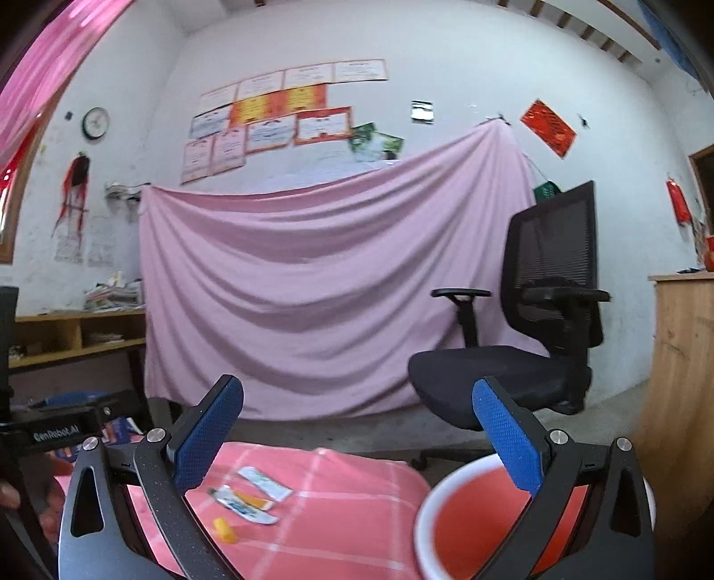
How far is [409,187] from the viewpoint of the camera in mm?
1048

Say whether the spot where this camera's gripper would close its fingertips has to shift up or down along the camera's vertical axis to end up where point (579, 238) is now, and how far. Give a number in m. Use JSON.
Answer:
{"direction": "up", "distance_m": 0.192}

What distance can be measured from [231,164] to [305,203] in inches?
19.87

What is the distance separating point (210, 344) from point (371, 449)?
33.20 inches

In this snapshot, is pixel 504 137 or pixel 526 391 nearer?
pixel 526 391

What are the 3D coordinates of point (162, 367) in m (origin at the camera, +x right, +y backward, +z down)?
(-0.882, -1.009, 0.320)

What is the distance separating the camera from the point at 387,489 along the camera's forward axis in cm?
26.3

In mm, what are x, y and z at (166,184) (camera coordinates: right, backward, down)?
(-1058, -1179, -637)

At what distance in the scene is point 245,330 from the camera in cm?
105.4

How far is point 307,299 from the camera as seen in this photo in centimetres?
104.2

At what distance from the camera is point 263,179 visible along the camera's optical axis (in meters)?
1.141

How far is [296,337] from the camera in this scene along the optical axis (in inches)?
41.55

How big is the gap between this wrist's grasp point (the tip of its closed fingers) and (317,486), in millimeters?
237

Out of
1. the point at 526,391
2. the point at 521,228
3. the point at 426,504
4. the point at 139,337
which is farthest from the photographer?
the point at 139,337

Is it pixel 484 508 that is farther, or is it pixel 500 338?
pixel 500 338

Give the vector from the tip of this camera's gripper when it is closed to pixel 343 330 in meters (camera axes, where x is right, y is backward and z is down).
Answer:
(-0.042, -0.921, 0.088)

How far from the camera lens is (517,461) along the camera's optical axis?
0.214 ft

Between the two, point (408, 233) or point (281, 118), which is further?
point (281, 118)

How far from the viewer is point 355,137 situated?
3.655ft

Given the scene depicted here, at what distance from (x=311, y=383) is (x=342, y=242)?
0.567 m

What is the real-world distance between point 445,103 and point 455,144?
29.2 centimetres

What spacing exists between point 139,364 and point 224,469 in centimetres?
137.0

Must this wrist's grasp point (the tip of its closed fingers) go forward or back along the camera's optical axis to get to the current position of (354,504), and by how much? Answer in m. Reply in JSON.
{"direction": "forward", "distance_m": 0.105}

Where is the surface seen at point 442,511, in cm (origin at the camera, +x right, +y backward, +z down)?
(9.8, -22.4, 23.8)

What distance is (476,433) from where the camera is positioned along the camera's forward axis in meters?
1.048

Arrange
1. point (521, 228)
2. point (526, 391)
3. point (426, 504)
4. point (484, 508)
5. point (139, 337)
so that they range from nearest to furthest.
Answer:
point (426, 504)
point (484, 508)
point (526, 391)
point (521, 228)
point (139, 337)

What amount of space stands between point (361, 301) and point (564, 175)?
1.288 metres
